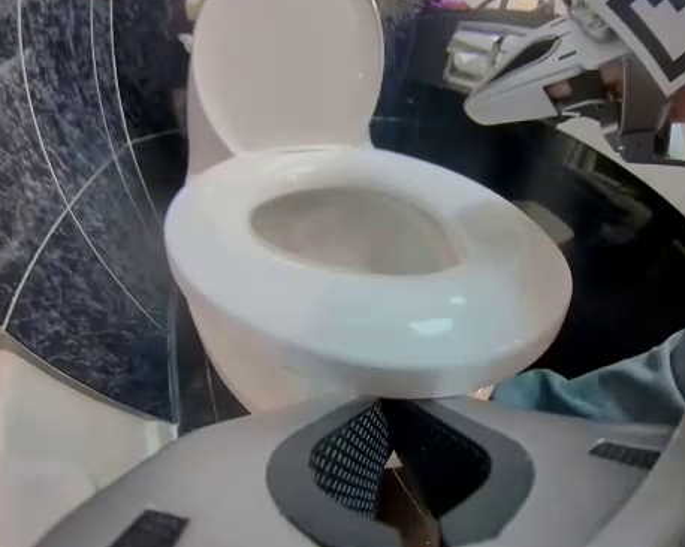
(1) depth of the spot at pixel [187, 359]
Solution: 0.580 m
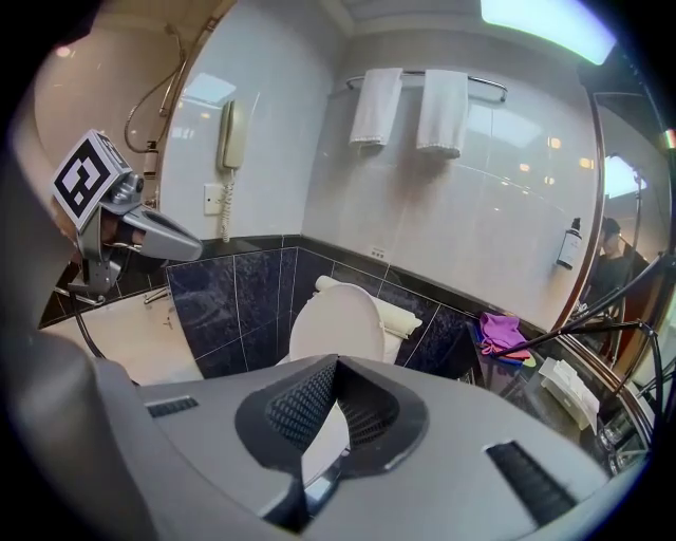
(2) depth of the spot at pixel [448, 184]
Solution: 0.419 m
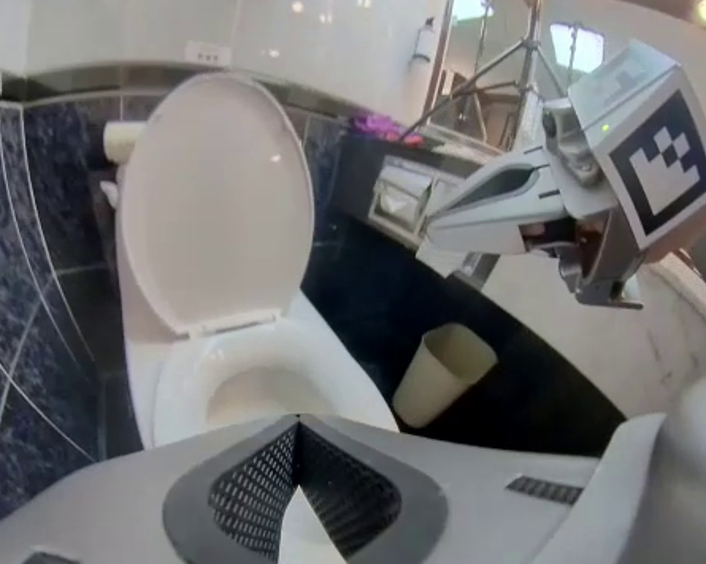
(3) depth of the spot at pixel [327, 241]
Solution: 0.873 m
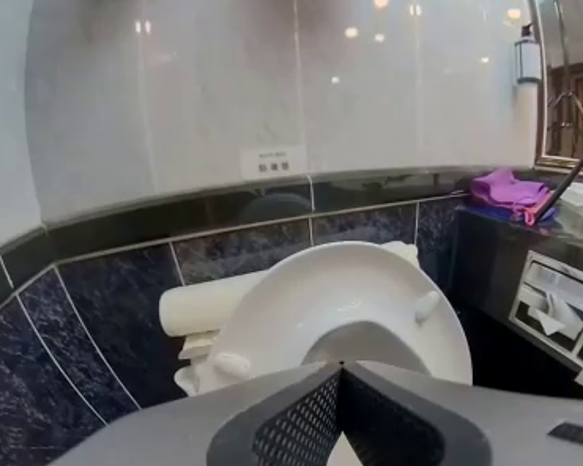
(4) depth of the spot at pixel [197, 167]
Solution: 0.353 m
